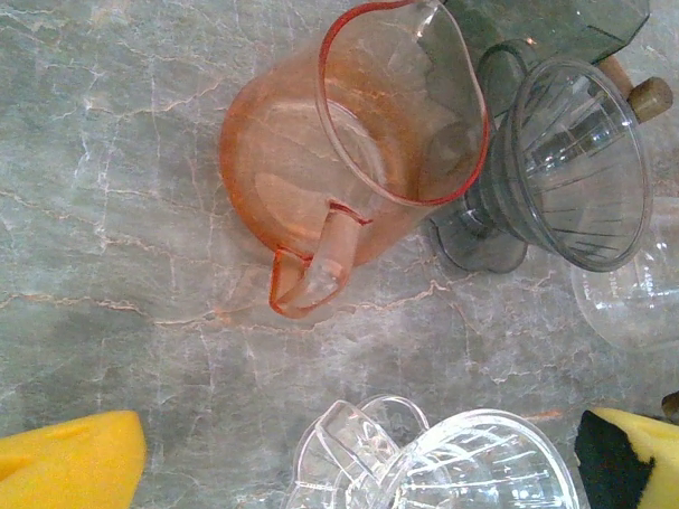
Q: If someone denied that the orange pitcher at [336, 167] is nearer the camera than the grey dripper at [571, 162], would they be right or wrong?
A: Wrong.
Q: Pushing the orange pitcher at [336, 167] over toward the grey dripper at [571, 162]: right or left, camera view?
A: Right.
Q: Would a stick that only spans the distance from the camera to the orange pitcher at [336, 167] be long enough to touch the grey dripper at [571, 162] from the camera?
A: No.
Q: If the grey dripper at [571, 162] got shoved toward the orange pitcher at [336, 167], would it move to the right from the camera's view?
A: No.
